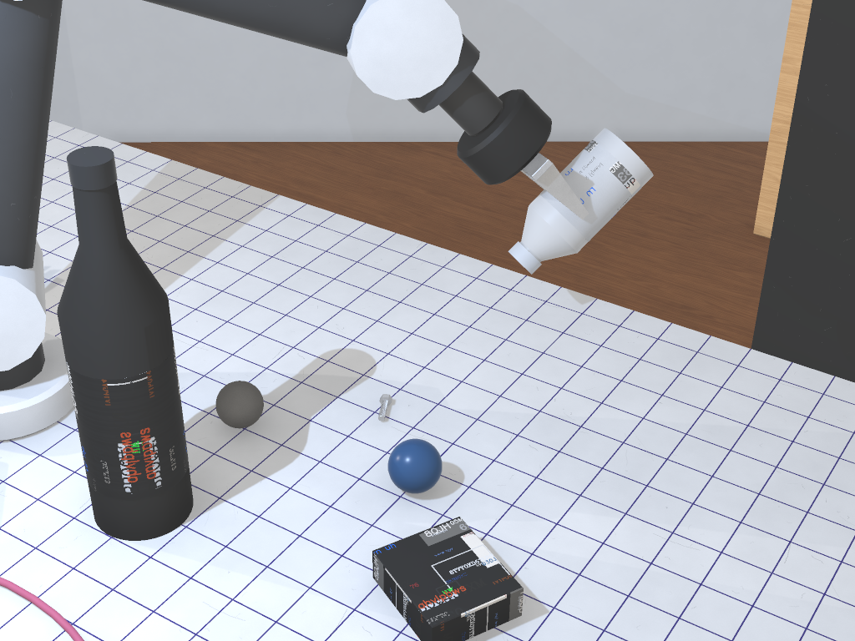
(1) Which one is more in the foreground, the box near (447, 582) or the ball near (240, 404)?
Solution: The box.
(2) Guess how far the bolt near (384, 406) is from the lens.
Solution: 109.8 cm.
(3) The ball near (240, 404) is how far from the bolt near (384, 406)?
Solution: 12.4 cm.
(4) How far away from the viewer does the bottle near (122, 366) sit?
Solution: 88.3 cm.
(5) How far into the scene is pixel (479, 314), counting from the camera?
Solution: 123.2 cm.
